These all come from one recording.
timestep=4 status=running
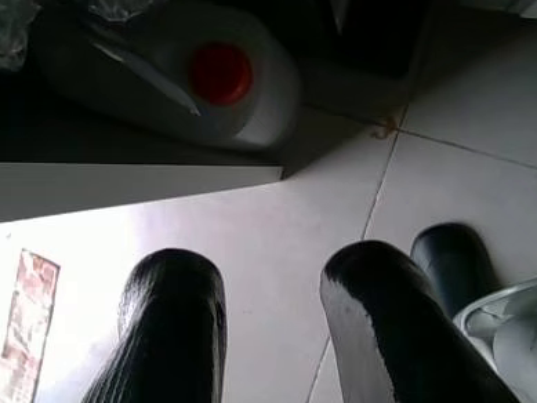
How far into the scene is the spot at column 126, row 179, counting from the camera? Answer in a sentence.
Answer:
The spot at column 126, row 179 sits about 22.9 cm away.
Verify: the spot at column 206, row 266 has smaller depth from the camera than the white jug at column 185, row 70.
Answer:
Yes.
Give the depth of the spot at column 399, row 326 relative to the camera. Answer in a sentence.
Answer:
The spot at column 399, row 326 sits about 7.2 cm away.
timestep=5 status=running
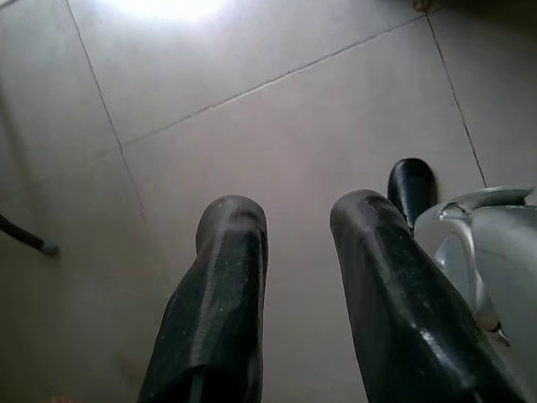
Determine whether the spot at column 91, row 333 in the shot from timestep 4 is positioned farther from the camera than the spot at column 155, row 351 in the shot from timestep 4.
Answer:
Yes.
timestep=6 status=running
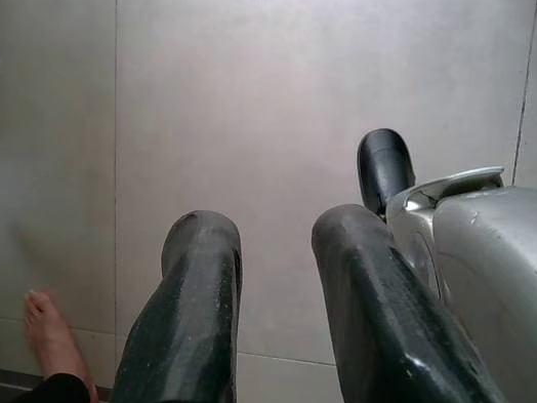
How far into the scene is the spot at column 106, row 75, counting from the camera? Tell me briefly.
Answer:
Estimated at 65.4 cm.
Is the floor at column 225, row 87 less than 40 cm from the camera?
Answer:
No.
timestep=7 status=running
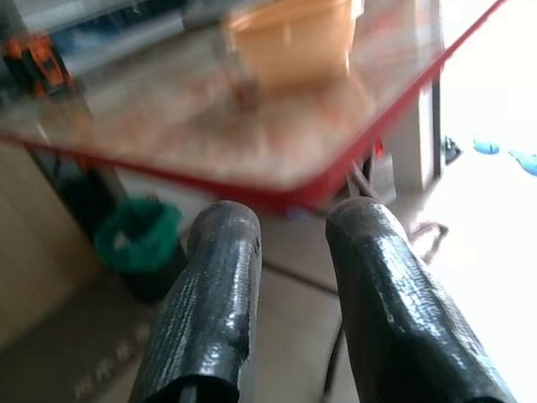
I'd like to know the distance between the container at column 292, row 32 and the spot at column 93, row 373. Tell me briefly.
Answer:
Best guess: 97.5 cm.
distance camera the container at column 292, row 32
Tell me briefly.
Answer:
Somewhere near 30.4 cm.
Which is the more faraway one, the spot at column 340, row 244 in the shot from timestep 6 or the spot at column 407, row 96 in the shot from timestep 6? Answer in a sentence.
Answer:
The more distant is the spot at column 407, row 96 in the shot from timestep 6.
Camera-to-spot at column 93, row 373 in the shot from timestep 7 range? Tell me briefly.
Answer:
95.5 cm.
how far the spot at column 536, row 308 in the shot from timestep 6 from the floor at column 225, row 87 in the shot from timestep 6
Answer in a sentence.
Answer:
That's roughly 54.8 cm.
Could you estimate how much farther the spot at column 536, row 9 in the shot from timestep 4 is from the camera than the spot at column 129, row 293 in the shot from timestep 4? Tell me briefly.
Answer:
38.1 cm.
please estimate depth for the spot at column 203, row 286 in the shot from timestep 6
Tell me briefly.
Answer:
6.6 cm, roughly.
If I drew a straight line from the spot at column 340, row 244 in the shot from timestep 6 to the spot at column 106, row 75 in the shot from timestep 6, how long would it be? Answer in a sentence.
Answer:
I get 66.8 cm.
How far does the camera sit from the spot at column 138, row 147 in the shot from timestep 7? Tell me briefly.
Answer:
About 32.8 cm from the camera.
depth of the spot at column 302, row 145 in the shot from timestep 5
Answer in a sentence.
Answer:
The camera is 60.8 cm from the spot at column 302, row 145 in the shot from timestep 5.
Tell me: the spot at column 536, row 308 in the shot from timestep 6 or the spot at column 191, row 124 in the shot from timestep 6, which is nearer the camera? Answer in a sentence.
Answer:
The spot at column 536, row 308 in the shot from timestep 6 sits closer.
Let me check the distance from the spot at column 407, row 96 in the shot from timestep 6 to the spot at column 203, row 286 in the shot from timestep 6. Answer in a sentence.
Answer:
My estimate is 58.7 cm.
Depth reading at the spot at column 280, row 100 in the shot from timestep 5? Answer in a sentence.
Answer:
The spot at column 280, row 100 in the shot from timestep 5 sits about 60.7 cm away.
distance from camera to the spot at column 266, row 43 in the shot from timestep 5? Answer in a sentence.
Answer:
It's roughly 60.2 cm from the lens.
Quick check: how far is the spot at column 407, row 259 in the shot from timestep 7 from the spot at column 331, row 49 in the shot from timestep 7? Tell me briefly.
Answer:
Estimated: 28.8 cm.
